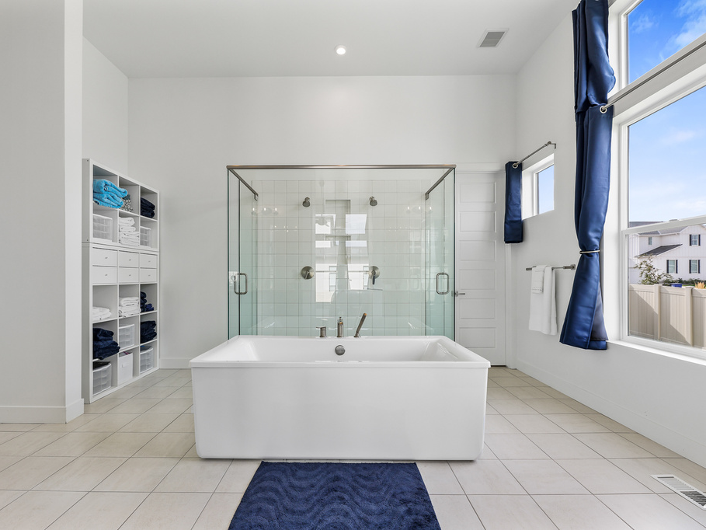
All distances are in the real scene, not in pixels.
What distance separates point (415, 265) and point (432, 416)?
1.17 meters

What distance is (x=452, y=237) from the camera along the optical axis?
10.5ft

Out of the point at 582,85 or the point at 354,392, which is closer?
the point at 354,392

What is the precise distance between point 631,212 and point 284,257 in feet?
7.57

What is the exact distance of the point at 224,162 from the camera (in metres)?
4.40

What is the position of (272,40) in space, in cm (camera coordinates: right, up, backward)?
(-70, 192, -375)

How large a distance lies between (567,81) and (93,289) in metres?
4.09

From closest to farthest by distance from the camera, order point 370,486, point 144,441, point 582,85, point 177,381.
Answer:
point 370,486 → point 144,441 → point 582,85 → point 177,381

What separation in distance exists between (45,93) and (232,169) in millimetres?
1253

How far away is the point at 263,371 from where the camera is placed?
2.23 metres

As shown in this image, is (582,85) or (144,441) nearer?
(144,441)

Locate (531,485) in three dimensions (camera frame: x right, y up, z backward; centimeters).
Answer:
(81, -100, -203)

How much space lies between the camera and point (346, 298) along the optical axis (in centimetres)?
311

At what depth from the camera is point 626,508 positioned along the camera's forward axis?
6.05 ft

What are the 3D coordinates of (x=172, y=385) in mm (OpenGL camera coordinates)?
(-1548, -1028, -3723)

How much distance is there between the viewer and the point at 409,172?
10.2 ft

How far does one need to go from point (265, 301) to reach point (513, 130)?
3.07 m

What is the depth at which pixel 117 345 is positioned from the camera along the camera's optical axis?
3457 mm

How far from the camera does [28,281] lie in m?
2.78

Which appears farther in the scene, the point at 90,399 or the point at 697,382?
the point at 90,399

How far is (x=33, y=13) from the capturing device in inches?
109

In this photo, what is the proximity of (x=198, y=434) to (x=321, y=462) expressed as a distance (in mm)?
643

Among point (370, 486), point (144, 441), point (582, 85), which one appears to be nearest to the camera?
point (370, 486)
